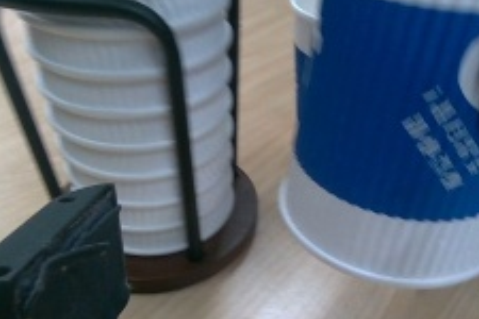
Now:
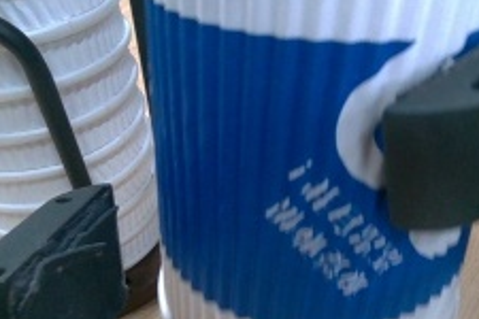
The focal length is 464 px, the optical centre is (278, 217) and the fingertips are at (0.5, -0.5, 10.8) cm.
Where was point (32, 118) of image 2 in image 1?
[156, 96]
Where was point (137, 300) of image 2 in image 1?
[207, 271]
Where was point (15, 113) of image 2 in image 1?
[142, 92]
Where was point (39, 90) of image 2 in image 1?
[171, 72]
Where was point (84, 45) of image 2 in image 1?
[203, 39]
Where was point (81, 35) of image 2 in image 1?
[203, 30]
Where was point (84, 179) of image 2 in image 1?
[186, 155]
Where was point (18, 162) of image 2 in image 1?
[133, 135]
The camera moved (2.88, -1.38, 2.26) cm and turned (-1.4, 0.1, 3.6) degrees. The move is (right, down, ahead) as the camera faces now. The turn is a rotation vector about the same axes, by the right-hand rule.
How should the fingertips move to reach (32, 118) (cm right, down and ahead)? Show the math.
In image 1: (156, 96)
Lens distortion: small
Corrected for the turn = (156, 96) rotated by (1.4, -0.1, -3.6) degrees = (147, 92)
Disparity in x = 147 - 32 = 115 px
Pixels from centre = 147 - 278 = -131 px
Depth = (focal length × move right - pixels from centre × move ahead) / disparity = (464 × 2.88 - (-131) × 2.26) / 115 = (1336.32 - (-296.06)) / 115 = 1632.38 / 115 = 14.2 cm
Right of the camera = (x - centre x) × depth / focal length = (32 - 278) × 14.2 / 464 = -7.5 cm
Down from the camera = (y - centre y) × depth / focal length = (118 - 217) × 14.2 / 464 = -3.0 cm
From the fingertips = (right, down, depth) - fingertips = (-7.5, -3.0, 14.2) - (0.5, -0.5, 10.8) = (-8.0, -2.5, 3.4) cm
Between the fingers? no
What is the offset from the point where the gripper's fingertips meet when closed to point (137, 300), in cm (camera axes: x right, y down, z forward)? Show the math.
In image 1: (207, 271)
Lens distortion: small
Corrected for the turn = (207, 271) rotated by (1.4, -0.1, -3.6) degrees = (210, 264)
Disparity in x = 210 - 137 = 73 px
Pixels from centre = 210 - 278 = -68 px
Depth = (focal length × move right - pixels from centre × move ahead) / disparity = (464 × 2.88 - (-68) × 2.26) / 73 = (1336.32 - (-153.68)) / 73 = 1490 / 73 = 20.4 cm
Right of the camera = (x - centre x) × depth / focal length = (137 - 278) × 20.4 / 464 = -6.2 cm
Down from the camera = (y - centre y) × depth / focal length = (300 - 217) × 20.4 / 464 = 3.6 cm
From the fingertips = (right, down, depth) - fingertips = (-6.2, 3.6, 20.4) - (0.5, -0.5, 10.8) = (-6.7, 4.1, 9.6) cm
Between the fingers? no
